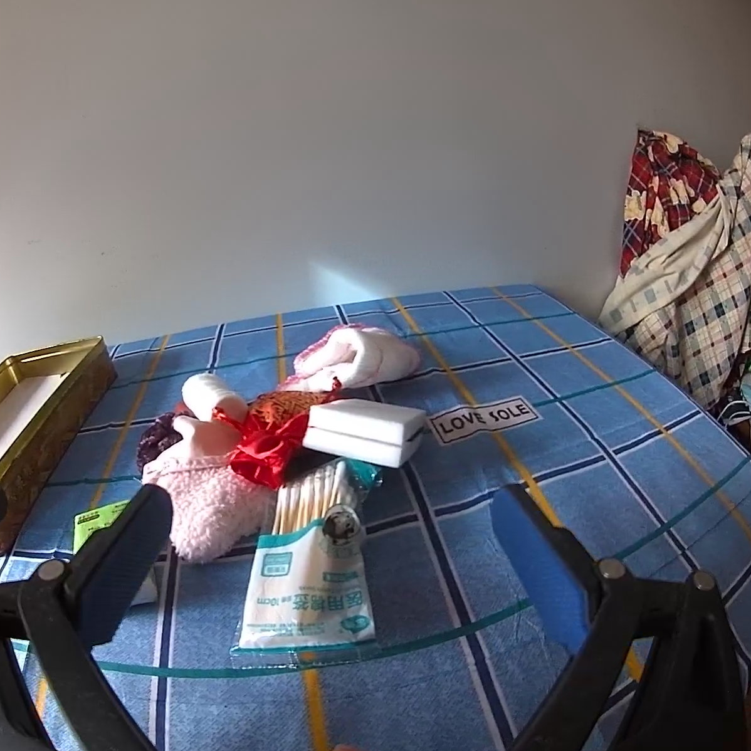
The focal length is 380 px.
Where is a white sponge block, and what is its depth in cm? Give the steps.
Location: (353, 417)
Endpoints: (309, 409), (421, 429)
Apparent span = sqrt((421 - 309)^2 + (429 - 409)^2) = 114 px
Physical span ≈ 6.5 cm
Depth = focal length * physical span / apparent span = 380 * 6.5 / 114 = 21.7 cm
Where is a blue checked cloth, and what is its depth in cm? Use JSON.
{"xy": [629, 462], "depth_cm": 21.9}
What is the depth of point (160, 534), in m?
0.090
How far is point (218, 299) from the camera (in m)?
0.493
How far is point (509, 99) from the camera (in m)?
0.391
